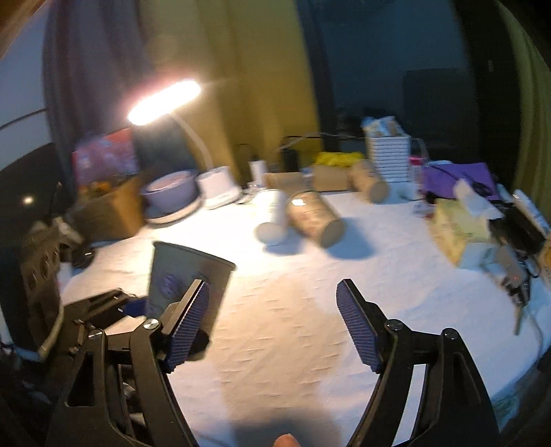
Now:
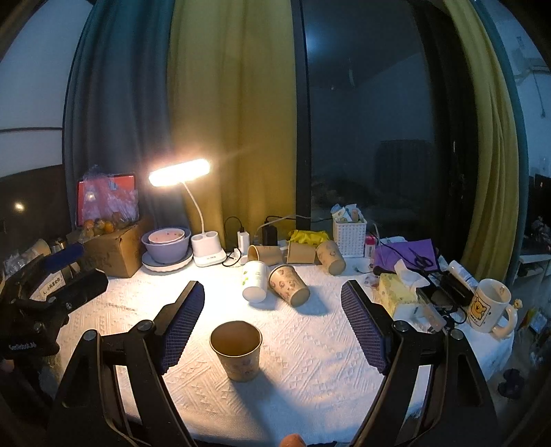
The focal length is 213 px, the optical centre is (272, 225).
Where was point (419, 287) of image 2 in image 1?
[490, 220]
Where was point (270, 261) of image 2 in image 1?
[291, 190]
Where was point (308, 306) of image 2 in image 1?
[342, 247]
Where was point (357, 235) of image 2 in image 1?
[398, 152]
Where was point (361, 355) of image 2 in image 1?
[419, 322]
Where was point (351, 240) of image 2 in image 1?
[390, 160]
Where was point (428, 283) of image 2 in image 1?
[498, 214]
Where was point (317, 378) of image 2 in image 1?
[354, 363]
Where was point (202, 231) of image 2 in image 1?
[210, 168]
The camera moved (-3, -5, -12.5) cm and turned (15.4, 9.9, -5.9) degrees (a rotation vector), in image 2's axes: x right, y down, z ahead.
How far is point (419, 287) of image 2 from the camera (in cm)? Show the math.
Match in image 1: (490, 220)
Lens distortion: too large to triangulate
Estimated depth: about 34.3 cm
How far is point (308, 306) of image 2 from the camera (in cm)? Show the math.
Match in image 1: (342, 247)
Lens distortion: too large to triangulate
Estimated depth: about 43.5 cm
